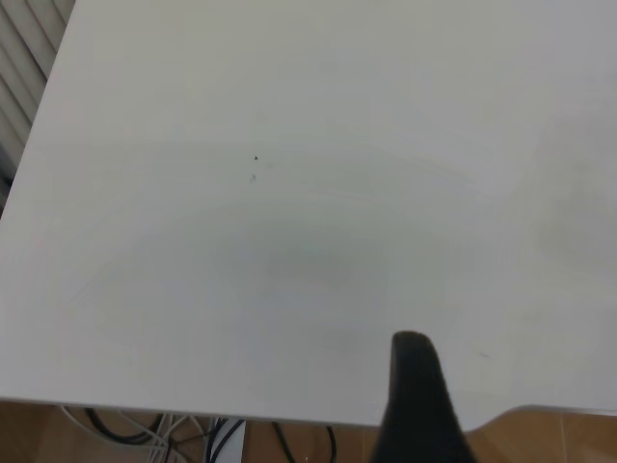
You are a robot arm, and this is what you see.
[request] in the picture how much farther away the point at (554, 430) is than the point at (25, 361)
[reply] 0.994 m.
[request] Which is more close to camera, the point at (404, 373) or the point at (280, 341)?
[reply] The point at (404, 373).
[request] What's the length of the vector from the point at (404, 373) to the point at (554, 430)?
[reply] 1.528 m.
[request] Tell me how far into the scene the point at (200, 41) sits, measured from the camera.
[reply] 0.624 m.
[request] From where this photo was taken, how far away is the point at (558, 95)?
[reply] 0.591 m.
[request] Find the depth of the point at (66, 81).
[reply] 0.602 m.
